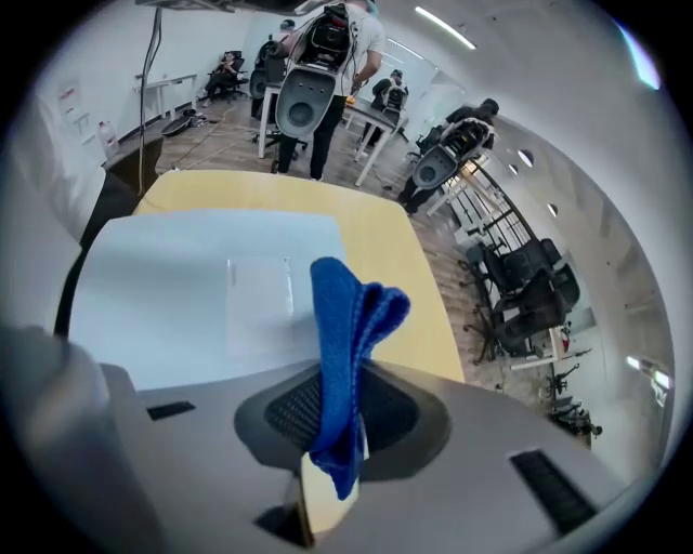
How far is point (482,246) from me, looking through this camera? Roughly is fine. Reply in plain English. From the lens, point (482,246) is about 201 cm away.
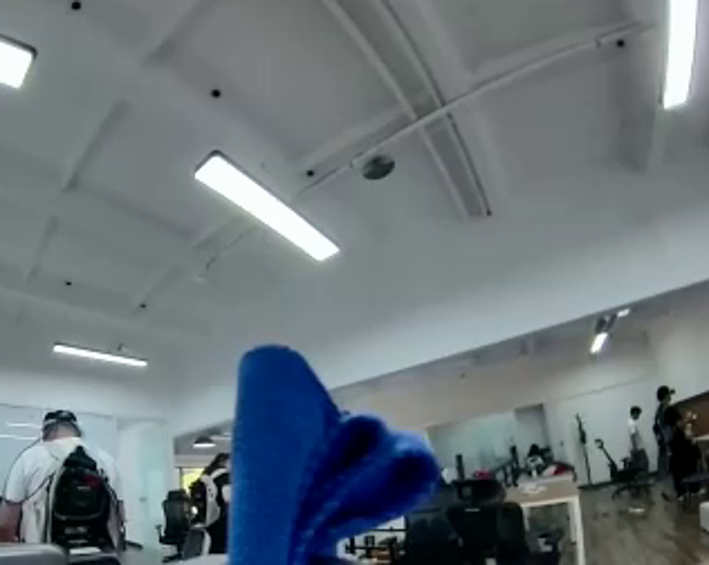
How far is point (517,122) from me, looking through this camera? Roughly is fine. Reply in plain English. From the lens, point (517,122) is about 276 cm away.
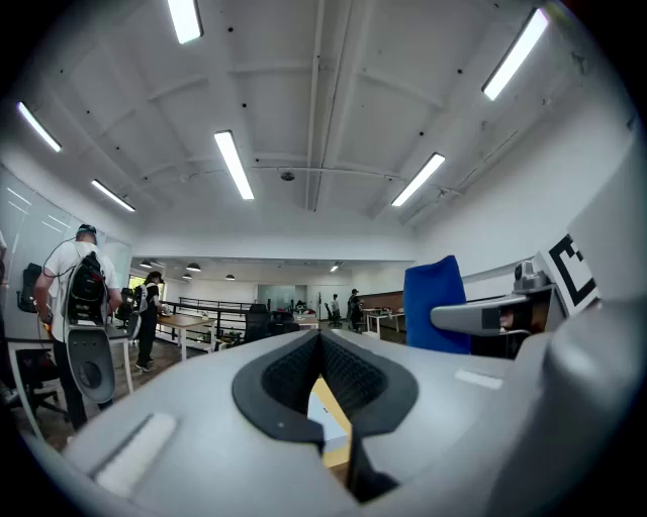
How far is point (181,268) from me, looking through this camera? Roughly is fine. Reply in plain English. From the lens, point (181,268) is about 502 cm away.
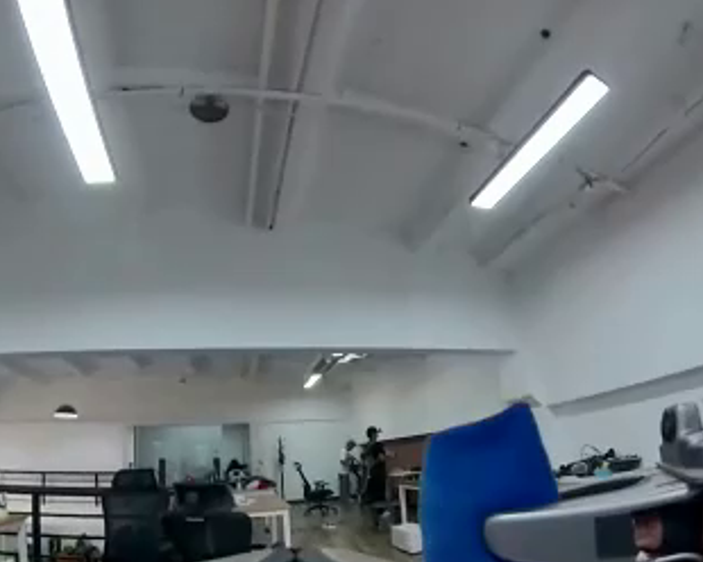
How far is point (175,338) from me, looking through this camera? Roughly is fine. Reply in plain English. From the lens, point (175,338) is about 260 cm away.
